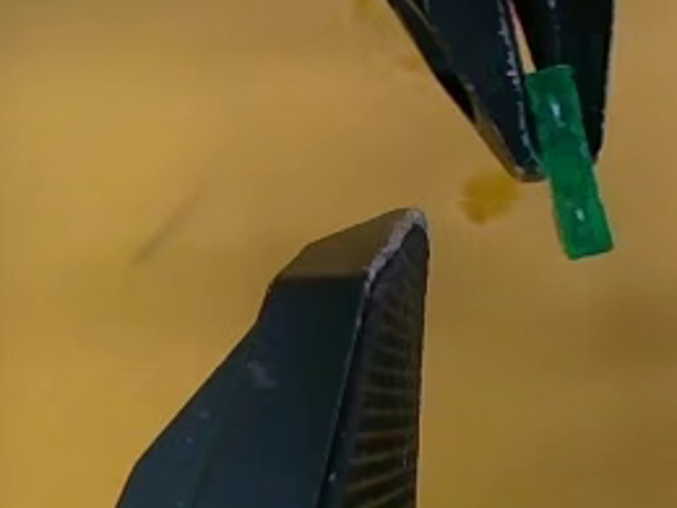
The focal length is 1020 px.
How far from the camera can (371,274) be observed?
8.0cm

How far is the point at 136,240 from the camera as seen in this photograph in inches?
7.70

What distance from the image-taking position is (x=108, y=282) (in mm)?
193

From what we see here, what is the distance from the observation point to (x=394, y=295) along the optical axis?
0.09 meters

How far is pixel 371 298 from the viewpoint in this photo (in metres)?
0.08

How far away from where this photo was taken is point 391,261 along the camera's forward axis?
0.09m

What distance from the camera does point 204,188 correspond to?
19.4 cm

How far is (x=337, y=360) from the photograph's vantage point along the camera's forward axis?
7.2 cm

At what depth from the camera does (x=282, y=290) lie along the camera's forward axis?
0.260 feet
